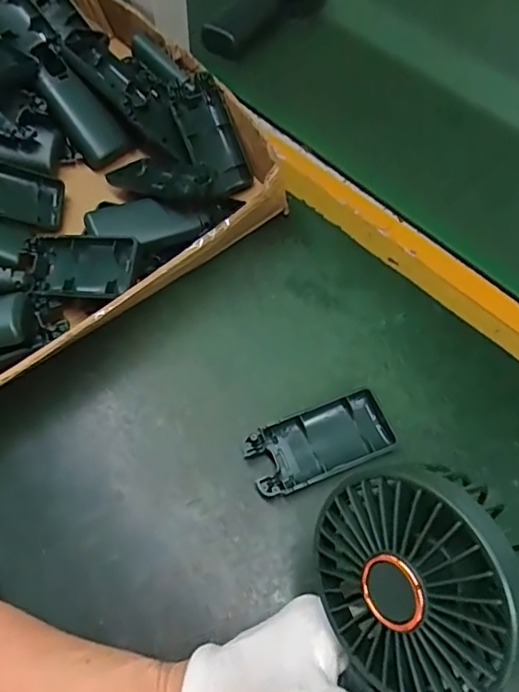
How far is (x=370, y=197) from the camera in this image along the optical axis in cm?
46.4

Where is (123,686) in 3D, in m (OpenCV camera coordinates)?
(-0.061, 0.154, 0.251)

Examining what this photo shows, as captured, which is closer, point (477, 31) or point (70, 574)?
point (70, 574)

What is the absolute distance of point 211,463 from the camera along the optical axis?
13.94 inches

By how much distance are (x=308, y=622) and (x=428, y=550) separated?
76 mm

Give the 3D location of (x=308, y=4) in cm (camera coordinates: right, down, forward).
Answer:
(5.4, -37.8, 58.5)

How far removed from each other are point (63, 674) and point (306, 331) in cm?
24.9

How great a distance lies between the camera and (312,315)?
1.325ft

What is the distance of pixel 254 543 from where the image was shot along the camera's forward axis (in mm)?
334

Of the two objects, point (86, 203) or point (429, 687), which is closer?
point (429, 687)

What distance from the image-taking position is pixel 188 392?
1.230 ft

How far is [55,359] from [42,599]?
0.153 m

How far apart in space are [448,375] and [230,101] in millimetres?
269

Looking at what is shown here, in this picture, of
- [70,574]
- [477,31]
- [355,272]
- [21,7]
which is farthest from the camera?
[477,31]

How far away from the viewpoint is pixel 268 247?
43.0 centimetres

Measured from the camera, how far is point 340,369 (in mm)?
384

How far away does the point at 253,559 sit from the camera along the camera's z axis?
0.330 metres

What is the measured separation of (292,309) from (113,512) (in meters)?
0.186

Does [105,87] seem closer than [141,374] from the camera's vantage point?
No

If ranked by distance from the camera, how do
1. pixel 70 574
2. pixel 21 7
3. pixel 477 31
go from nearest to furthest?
pixel 70 574, pixel 21 7, pixel 477 31

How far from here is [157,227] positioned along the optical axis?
40.0 cm

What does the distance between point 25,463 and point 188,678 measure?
0.571 ft

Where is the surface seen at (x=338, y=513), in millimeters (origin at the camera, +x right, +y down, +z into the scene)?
(34, 72, 238)
